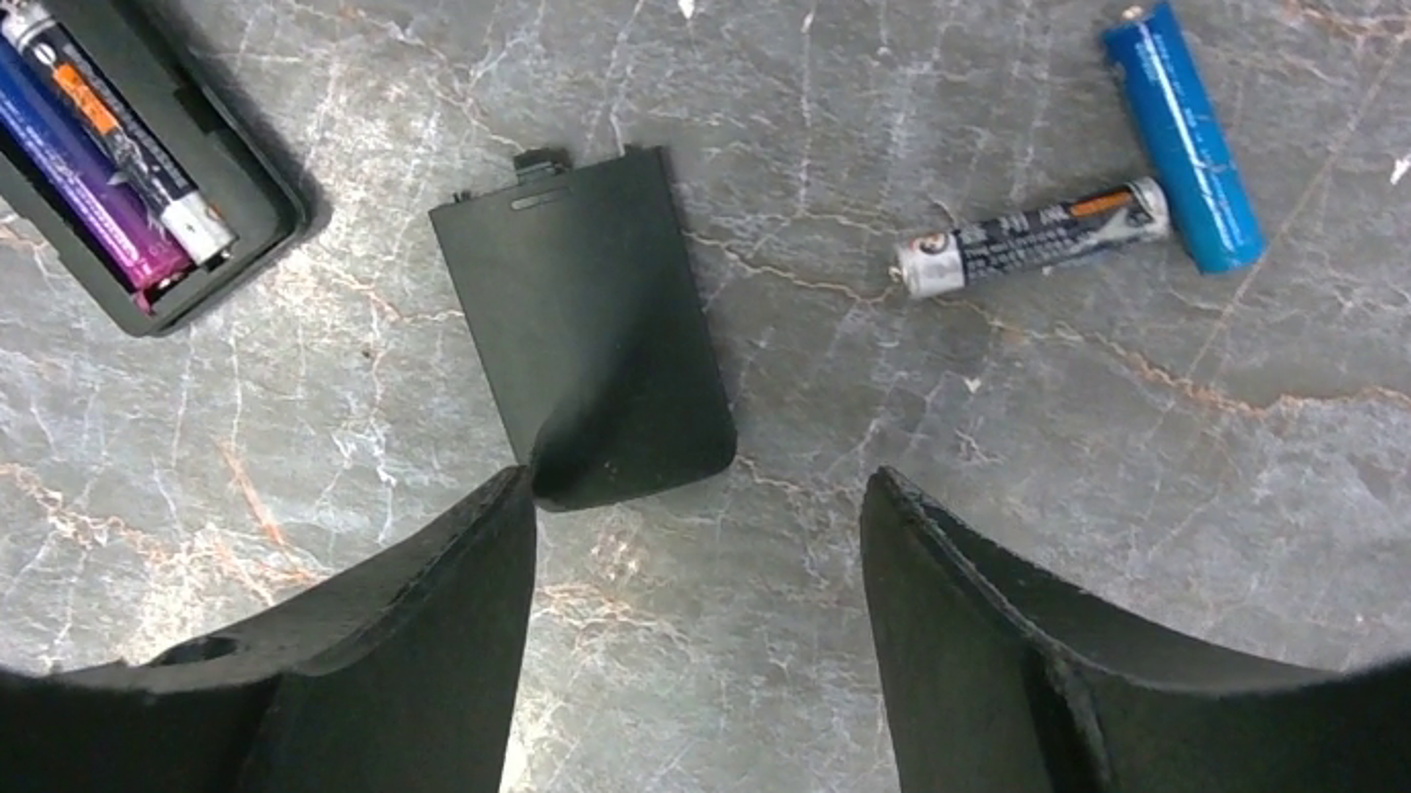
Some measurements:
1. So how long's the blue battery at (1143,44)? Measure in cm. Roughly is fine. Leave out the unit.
4
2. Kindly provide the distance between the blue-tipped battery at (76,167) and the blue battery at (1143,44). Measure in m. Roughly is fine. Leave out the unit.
0.16
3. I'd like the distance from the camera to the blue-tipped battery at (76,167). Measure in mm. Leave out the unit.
132
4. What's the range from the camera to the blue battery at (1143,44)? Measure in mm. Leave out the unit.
129
